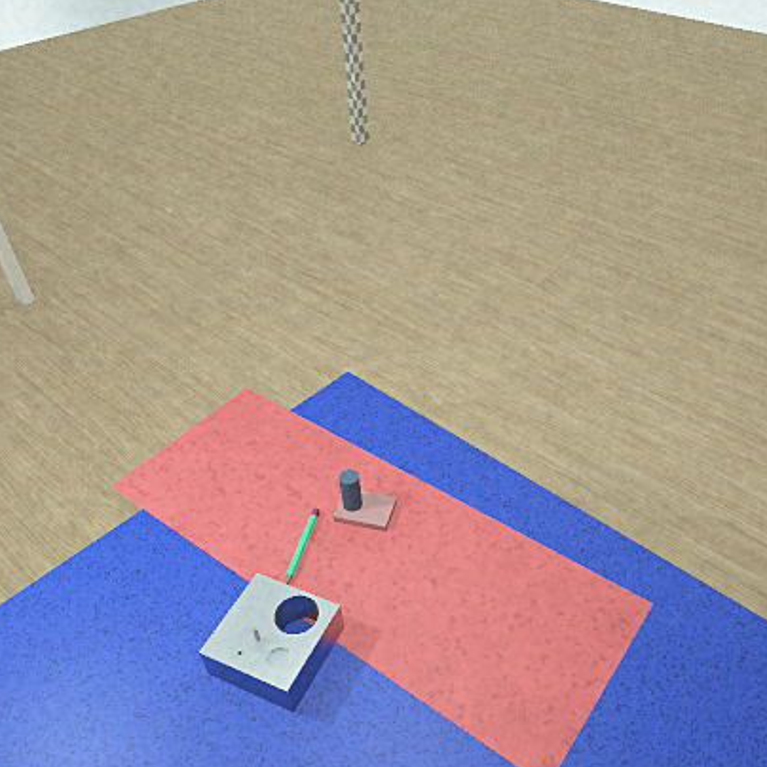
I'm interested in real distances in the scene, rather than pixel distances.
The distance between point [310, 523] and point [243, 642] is 192 mm.
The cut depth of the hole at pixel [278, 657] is 5 mm.
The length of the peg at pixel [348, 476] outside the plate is 52 mm.
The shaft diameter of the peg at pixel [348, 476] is 25 mm.
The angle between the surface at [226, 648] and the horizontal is 0°.
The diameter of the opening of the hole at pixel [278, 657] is 23 mm.
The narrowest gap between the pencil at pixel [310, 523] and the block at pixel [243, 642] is 18 mm.
